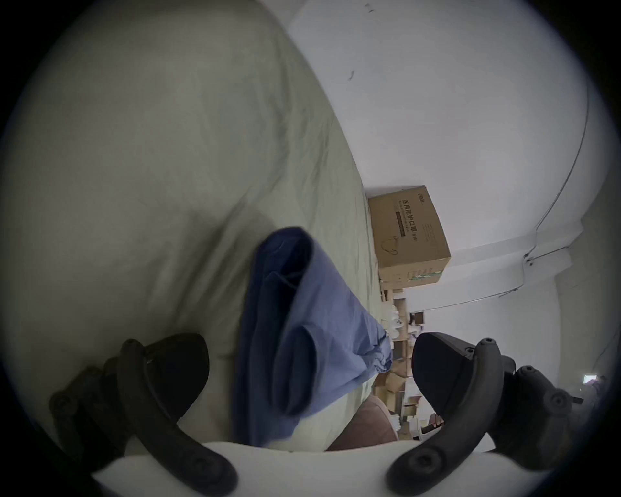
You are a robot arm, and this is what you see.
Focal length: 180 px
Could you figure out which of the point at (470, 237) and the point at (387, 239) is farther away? point at (470, 237)
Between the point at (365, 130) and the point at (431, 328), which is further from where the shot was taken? point at (431, 328)
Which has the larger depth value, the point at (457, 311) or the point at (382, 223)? point at (457, 311)
